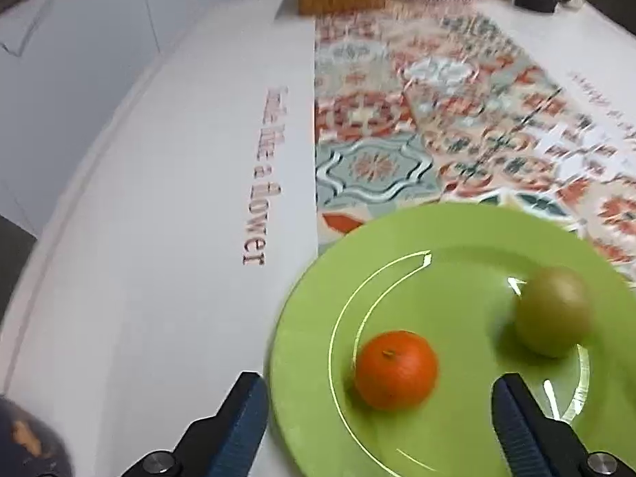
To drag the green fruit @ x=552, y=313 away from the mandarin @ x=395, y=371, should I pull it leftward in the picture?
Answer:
No.
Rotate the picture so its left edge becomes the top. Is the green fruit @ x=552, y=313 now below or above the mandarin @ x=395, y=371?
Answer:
Below.
